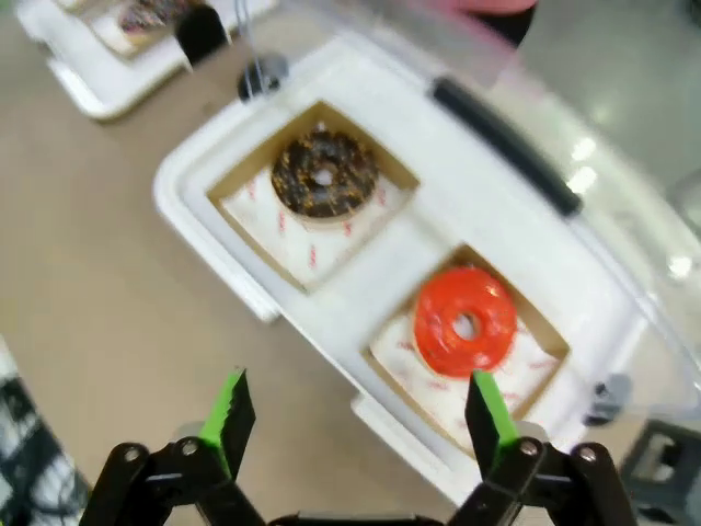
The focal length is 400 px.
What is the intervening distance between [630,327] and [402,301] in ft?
0.820

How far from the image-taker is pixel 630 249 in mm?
171

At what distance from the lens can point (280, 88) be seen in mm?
355

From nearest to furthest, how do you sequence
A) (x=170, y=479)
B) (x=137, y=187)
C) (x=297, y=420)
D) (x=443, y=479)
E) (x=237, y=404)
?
(x=170, y=479), (x=237, y=404), (x=443, y=479), (x=297, y=420), (x=137, y=187)

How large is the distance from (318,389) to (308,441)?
0.046 metres

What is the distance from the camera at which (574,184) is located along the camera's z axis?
0.163 m

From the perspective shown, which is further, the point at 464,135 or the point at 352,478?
the point at 464,135

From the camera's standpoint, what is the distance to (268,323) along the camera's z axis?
337mm

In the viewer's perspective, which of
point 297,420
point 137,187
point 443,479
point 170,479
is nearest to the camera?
point 170,479

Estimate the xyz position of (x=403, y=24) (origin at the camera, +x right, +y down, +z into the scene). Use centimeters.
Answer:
(2.9, -13.8, 19.0)

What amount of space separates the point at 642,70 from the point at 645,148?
65.1cm

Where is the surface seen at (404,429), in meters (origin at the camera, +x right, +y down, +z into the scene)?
(0.042, 0.126, 0.299)

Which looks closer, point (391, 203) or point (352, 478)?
point (352, 478)

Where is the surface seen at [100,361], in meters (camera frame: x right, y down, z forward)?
(-0.240, 0.085, 0.319)

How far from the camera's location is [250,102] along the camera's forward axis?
35.3 cm

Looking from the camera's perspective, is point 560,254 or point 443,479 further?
point 560,254

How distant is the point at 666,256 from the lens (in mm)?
174

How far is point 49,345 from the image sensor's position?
12.51 inches

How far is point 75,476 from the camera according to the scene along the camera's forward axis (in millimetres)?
409

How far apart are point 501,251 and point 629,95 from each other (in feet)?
6.708

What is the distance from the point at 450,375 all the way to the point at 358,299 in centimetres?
10.1

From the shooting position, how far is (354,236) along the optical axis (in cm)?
35.3

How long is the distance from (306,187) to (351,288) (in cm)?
9.5
